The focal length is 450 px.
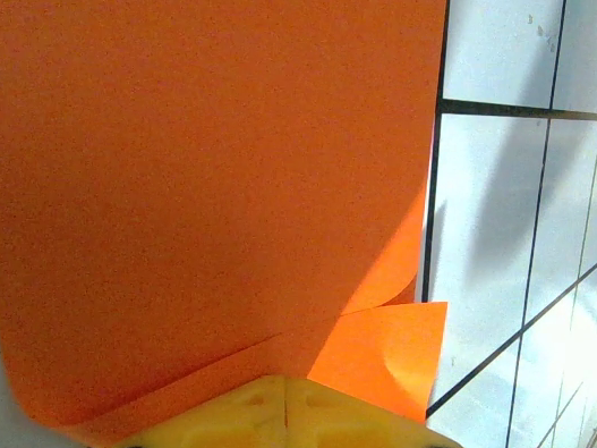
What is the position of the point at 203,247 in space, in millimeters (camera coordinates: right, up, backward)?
(-16, -4, -75)

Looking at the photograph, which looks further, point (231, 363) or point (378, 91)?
point (378, 91)

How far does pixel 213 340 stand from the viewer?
7.9cm

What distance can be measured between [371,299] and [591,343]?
341 millimetres

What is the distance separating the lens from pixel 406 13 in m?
0.107

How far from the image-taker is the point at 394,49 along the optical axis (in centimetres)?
10.6

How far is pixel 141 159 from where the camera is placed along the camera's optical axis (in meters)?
0.065

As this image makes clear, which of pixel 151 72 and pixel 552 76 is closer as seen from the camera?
pixel 151 72

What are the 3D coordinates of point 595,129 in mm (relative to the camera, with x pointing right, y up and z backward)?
(166, 53, -260)

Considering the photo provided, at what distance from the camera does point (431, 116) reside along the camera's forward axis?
0.402 feet

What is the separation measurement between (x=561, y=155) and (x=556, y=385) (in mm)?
160

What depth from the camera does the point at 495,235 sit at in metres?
0.174

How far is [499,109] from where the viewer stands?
0.158 metres

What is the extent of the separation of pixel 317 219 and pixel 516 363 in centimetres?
17.6

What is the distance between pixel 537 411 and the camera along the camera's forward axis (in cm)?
26.9

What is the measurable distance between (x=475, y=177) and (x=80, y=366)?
13.2cm

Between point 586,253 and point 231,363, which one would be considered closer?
point 231,363

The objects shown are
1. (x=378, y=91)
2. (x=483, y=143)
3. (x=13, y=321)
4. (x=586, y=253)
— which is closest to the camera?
(x=13, y=321)

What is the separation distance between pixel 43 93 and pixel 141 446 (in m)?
0.050

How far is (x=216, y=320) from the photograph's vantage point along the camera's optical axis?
7.9 cm

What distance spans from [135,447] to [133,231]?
0.103 feet

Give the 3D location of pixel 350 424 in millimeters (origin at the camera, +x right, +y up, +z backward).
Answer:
(8, -32, -71)

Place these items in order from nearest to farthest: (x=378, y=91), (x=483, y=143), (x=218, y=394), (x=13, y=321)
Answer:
(x=13, y=321)
(x=218, y=394)
(x=378, y=91)
(x=483, y=143)
